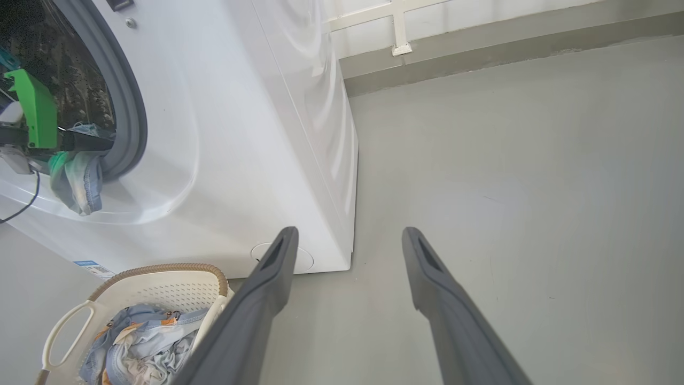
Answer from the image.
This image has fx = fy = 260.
Question: Say whether the basket at pixel column 160, row 288 is located less than 100 centimeters from the camera that shot this.
A: Yes
B: No
Answer: A

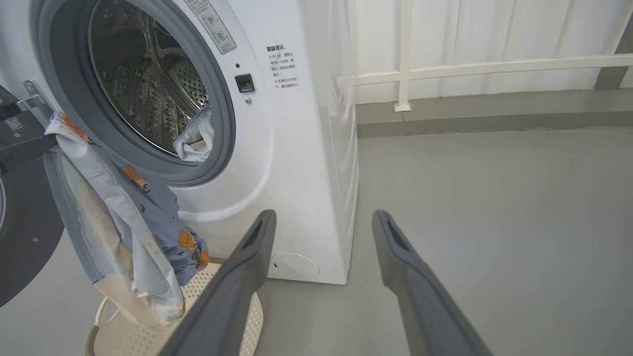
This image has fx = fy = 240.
Question: Say whether the white railing at pixel column 406, row 69 is located less than 200 centimeters from the camera that shot this.
A: No
B: Yes
Answer: B

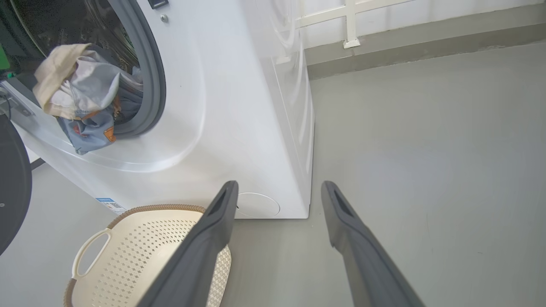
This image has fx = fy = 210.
Question: Say whether point column 400, row 112 is located less than 200 centimeters from the camera that shot this.
A: No
B: Yes
Answer: B

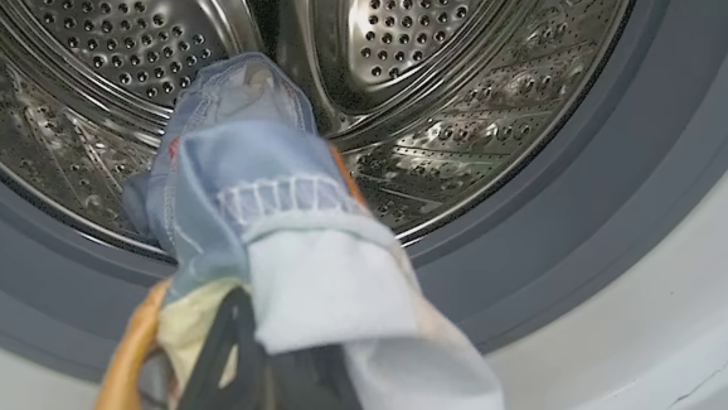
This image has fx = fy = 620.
Question: Say whether point column 723, row 313 is located less than 10 centimeters from the camera that shot this.
A: Yes
B: No
Answer: B

